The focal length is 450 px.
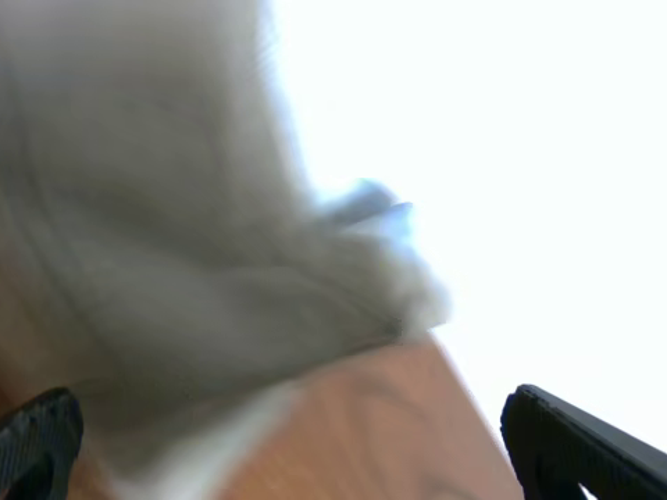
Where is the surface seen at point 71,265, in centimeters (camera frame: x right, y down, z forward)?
(-9.7, 0.6, 15.9)

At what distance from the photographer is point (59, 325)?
15.4 cm

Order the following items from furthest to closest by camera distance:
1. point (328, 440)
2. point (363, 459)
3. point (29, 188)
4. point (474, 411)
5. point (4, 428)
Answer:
point (474, 411)
point (363, 459)
point (328, 440)
point (29, 188)
point (4, 428)

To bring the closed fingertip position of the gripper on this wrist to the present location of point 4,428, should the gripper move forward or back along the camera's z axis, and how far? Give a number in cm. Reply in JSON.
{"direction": "back", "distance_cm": 2.7}

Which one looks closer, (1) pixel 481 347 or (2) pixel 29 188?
(2) pixel 29 188

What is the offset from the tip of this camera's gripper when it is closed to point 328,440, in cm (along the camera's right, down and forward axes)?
(0.6, 7.8, 16.9)

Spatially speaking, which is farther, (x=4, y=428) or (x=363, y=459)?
(x=363, y=459)

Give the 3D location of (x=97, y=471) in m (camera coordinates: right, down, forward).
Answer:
(-0.088, 0.083, 0.160)

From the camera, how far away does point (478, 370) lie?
15.17 inches

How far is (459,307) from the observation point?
0.351m

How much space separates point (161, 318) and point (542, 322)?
264 millimetres

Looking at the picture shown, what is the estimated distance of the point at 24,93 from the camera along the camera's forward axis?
0.498ft

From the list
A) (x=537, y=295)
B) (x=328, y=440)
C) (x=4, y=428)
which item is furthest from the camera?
(x=537, y=295)

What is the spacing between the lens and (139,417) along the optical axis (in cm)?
16.9

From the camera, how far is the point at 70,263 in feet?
0.522

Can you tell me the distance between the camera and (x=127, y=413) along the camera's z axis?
16.6cm

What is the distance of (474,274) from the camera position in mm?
325

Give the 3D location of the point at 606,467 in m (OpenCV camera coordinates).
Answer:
(0.039, 0.032, 0.069)

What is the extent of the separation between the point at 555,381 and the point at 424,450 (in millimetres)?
113

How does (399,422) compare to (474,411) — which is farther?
(474,411)

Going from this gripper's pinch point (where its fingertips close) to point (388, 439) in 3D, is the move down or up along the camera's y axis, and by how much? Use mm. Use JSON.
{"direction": "down", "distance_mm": 95}

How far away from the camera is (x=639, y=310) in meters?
0.295

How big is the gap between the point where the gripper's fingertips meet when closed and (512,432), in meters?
0.046

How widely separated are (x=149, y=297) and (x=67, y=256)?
0.111 feet

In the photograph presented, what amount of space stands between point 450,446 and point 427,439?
4.0cm

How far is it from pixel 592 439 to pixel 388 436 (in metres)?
0.258

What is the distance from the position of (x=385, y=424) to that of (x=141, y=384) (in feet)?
0.627
